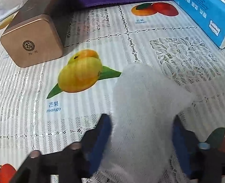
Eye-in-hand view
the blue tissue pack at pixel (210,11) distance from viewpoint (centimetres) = 14
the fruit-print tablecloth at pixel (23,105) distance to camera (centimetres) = 15
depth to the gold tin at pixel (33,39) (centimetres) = 15
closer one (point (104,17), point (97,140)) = point (97,140)
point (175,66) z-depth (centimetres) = 15
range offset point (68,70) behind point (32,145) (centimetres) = 4
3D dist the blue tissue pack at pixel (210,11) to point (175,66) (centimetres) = 10
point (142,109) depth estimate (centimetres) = 13
